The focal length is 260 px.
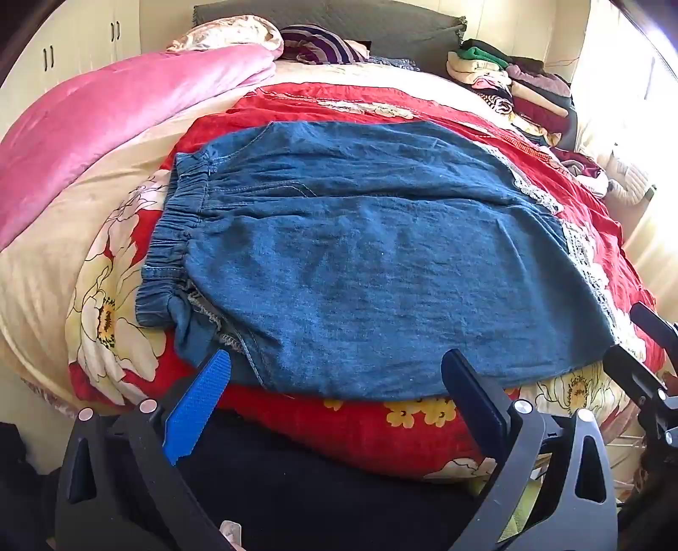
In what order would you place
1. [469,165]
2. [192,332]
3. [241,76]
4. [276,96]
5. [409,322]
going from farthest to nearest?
[241,76] > [276,96] > [469,165] > [409,322] > [192,332]

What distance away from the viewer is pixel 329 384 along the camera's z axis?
143 millimetres

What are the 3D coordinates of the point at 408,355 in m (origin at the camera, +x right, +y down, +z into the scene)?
(0.046, 0.048, 0.157)

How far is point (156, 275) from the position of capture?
15.2 cm

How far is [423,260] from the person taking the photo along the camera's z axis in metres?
0.193

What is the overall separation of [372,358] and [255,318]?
0.074 m

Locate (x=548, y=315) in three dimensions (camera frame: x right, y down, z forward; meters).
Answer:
(0.194, 0.032, 0.179)

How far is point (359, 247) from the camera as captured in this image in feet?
0.625

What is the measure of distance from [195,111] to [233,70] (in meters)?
0.228

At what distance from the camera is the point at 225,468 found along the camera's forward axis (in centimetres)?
11.1

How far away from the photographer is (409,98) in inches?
22.22

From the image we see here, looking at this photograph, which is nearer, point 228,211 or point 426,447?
point 426,447

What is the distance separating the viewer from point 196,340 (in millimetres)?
141

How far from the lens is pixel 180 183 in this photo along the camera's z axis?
8.60 inches

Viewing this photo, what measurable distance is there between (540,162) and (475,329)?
0.504 m

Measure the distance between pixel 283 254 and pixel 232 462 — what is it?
0.140 meters

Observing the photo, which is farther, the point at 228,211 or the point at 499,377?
the point at 228,211

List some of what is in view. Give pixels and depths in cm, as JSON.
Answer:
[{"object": "red floral bedspread", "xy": [360, 428], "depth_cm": 14.7}]
